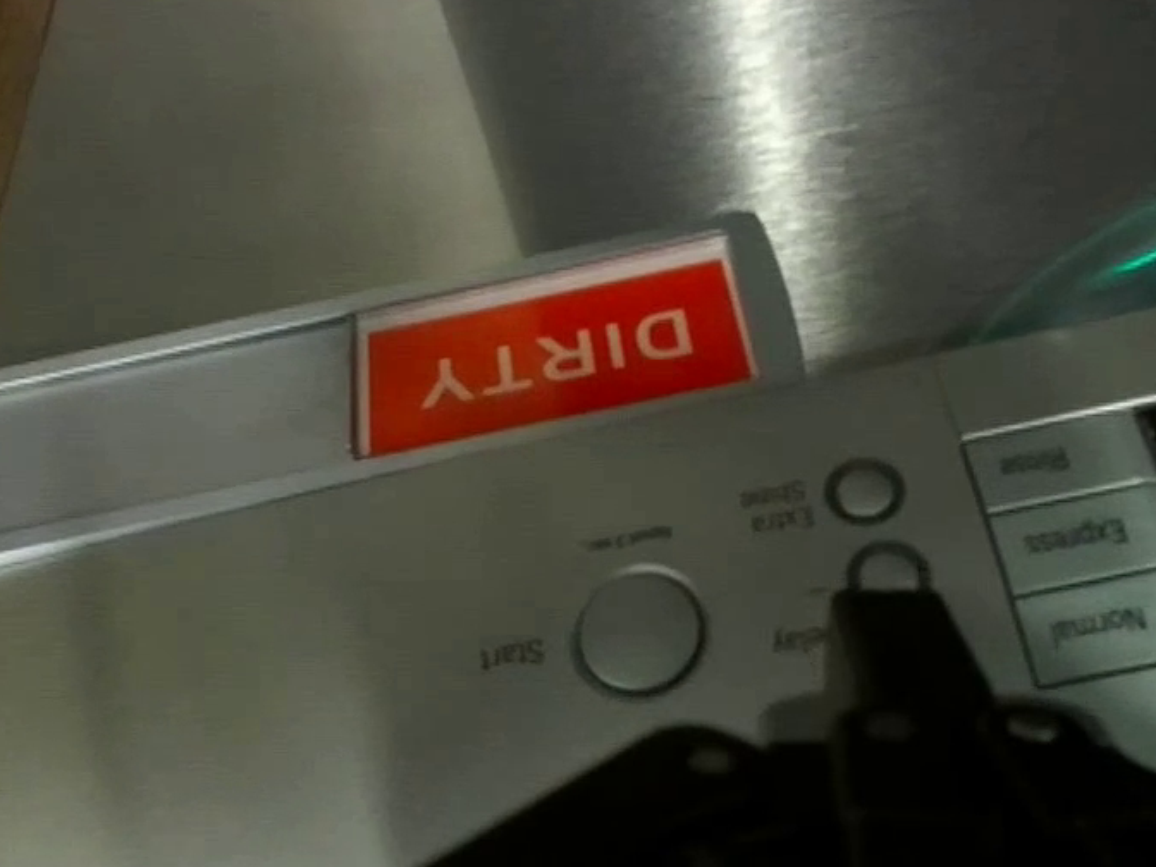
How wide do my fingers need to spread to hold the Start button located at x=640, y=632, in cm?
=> Something like 2.1 cm.
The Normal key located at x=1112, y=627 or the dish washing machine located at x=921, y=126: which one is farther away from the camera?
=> The dish washing machine is more distant.
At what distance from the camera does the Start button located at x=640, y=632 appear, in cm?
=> It's about 20.6 cm away.
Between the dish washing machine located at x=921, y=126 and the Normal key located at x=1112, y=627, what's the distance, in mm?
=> About 138 mm.
